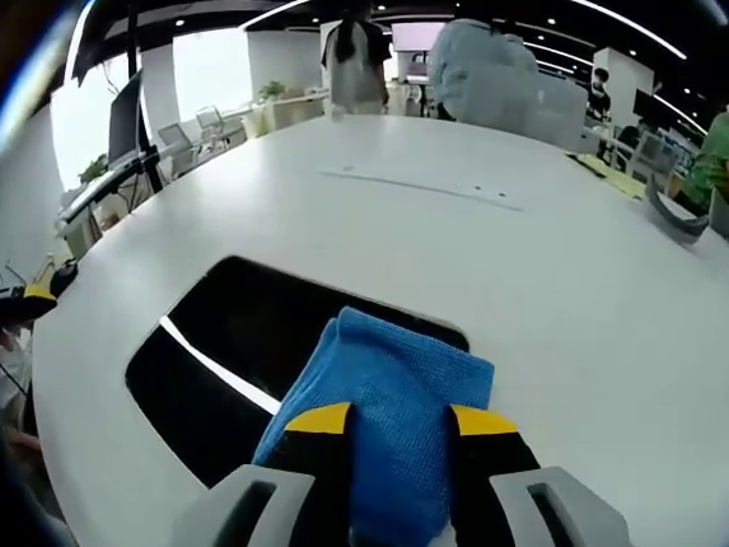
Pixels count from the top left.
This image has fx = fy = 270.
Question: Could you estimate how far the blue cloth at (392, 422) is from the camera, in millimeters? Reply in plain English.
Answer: The blue cloth at (392, 422) sits about 101 mm away.

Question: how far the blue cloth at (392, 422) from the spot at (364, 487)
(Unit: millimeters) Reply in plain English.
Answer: About 32 mm apart.

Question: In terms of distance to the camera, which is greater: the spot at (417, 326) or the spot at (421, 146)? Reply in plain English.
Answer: Looks like the spot at (421, 146).

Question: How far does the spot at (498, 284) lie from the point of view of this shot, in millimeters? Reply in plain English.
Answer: Maybe 192 mm.

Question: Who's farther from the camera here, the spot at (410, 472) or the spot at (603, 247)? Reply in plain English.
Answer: The more distant is the spot at (603, 247).

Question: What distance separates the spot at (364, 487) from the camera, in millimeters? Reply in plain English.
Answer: Depth: 83 mm.

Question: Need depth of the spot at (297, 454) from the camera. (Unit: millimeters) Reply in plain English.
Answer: I'd say 68 mm.

